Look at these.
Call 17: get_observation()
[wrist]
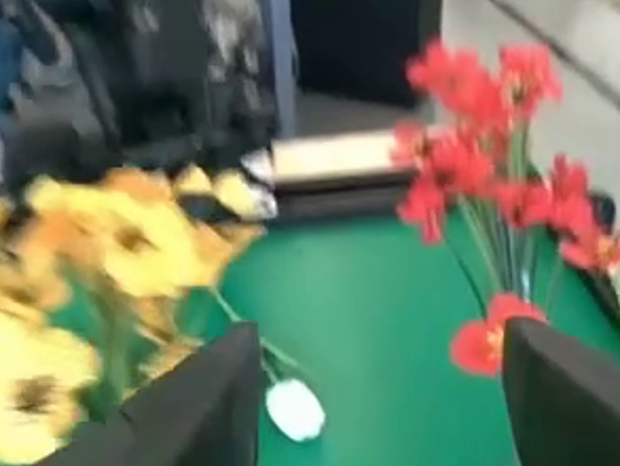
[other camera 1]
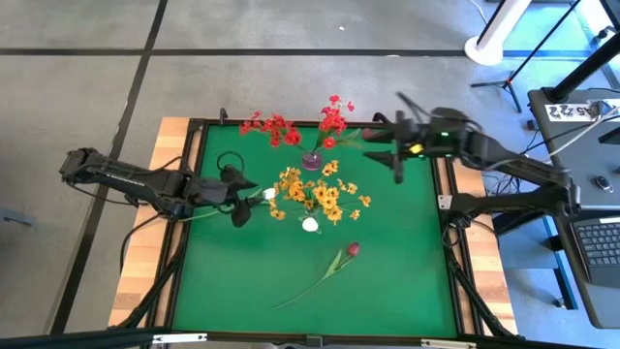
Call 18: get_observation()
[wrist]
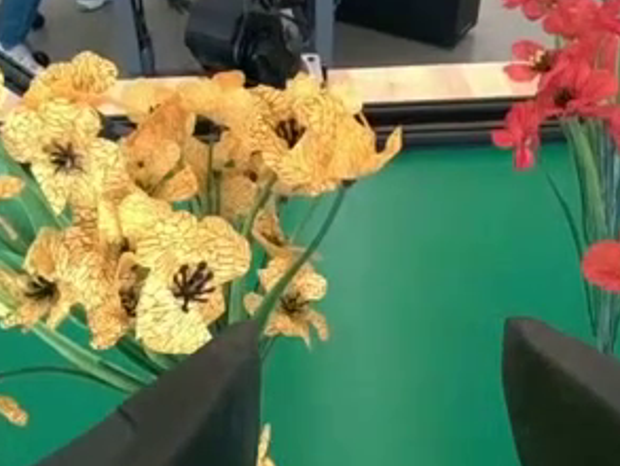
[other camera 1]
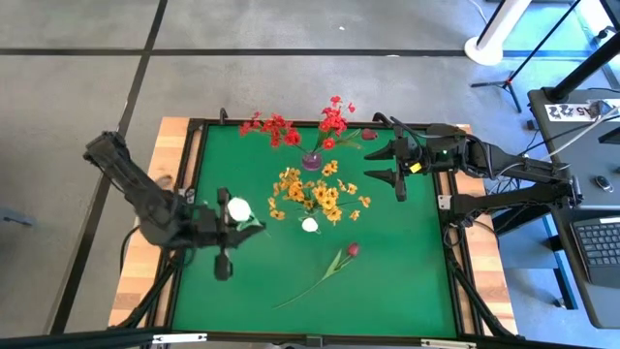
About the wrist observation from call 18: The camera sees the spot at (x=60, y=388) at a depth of 0.51 m.
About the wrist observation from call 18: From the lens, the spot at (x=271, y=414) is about 0.49 m away.
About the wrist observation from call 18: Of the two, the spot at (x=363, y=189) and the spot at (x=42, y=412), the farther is the spot at (x=363, y=189).
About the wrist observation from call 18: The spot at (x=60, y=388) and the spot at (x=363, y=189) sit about 0.34 m from each other.
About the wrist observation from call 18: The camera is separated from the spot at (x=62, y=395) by 0.50 m.
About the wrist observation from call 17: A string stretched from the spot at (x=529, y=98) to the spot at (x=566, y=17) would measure 3.65 m.
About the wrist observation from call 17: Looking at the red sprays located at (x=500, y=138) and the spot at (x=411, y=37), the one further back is the spot at (x=411, y=37).
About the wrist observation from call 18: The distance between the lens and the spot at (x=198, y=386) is 0.08 m.
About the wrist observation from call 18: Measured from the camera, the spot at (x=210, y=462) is 0.07 m away.
